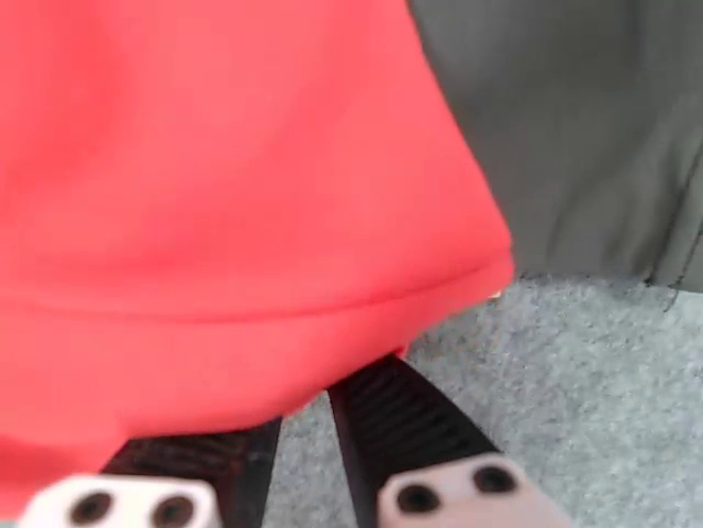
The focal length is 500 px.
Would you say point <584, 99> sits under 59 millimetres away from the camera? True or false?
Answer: False.
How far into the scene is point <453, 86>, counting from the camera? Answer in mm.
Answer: 120 millimetres.
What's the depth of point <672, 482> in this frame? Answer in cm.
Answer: 17.9 centimetres.
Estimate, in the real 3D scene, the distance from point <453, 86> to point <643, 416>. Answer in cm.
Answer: 12.9 centimetres.
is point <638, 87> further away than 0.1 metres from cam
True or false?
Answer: True.
